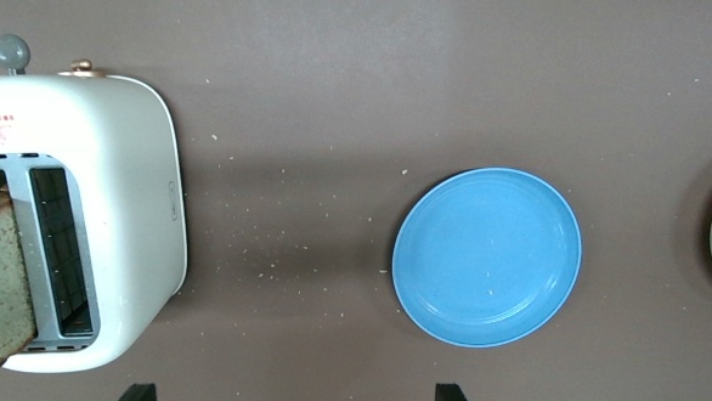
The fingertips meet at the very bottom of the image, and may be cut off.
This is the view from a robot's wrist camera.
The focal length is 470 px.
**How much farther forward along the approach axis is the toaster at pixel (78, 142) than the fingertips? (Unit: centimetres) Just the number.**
16

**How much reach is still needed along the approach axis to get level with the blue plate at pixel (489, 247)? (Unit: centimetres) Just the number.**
34

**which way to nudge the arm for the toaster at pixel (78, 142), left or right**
left

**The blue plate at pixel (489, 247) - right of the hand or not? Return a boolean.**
True

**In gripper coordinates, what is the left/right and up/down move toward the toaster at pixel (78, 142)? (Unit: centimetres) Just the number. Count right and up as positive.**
(-16, 10)

